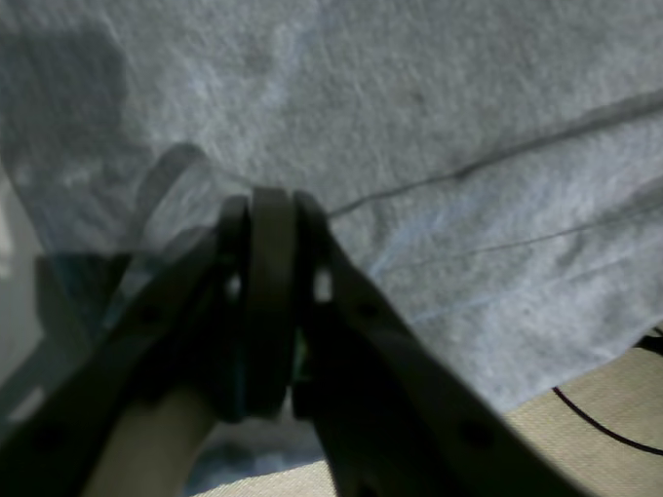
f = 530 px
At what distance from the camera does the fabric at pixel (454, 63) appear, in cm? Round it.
The depth is 22 cm.

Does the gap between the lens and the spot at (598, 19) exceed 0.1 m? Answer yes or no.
Yes.

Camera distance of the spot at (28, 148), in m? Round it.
It's about 0.18 m away.

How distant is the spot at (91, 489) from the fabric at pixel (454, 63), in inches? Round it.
They're about 8 in apart.

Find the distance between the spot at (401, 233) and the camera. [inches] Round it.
About 9 in from the camera.

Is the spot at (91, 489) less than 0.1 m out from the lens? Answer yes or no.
Yes.

